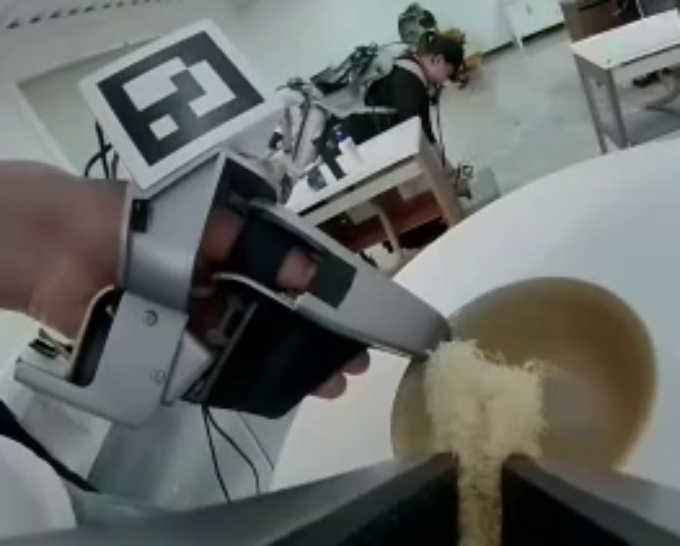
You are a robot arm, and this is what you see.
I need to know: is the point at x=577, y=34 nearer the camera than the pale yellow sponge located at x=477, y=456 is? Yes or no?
no
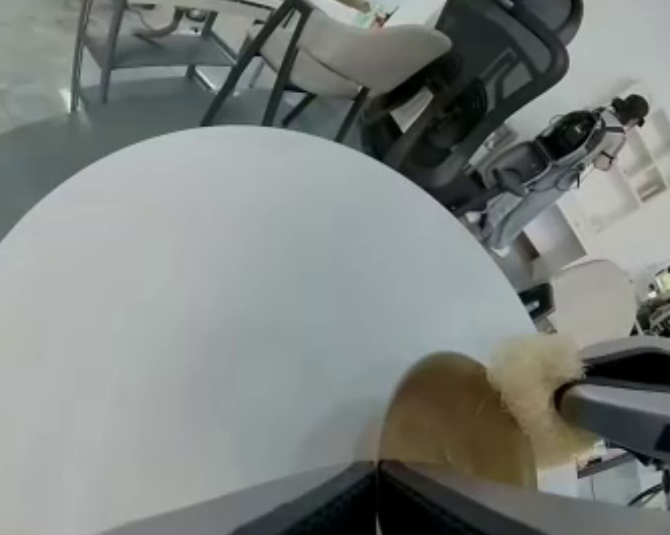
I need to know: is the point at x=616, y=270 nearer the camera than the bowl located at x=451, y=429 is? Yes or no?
no
